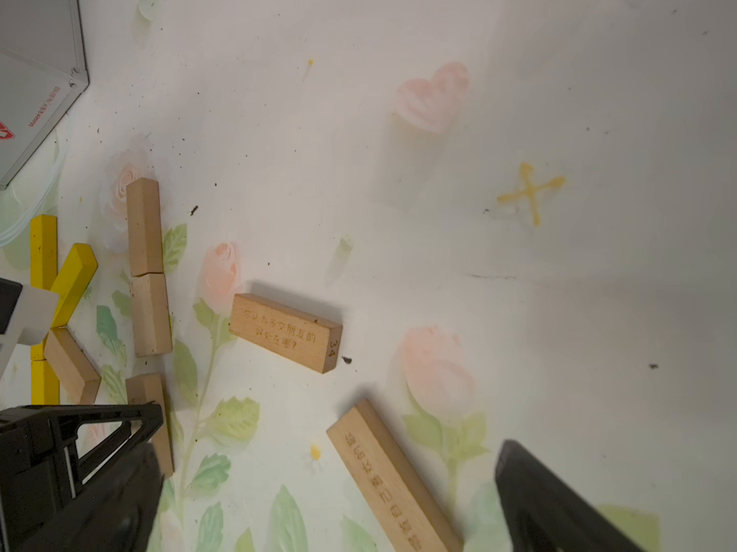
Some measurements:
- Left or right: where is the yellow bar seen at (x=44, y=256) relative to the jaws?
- left
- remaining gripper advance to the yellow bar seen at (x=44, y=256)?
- 27.9 centimetres
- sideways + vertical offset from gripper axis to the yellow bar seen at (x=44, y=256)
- left: 31.5 centimetres; down: 8.1 centimetres
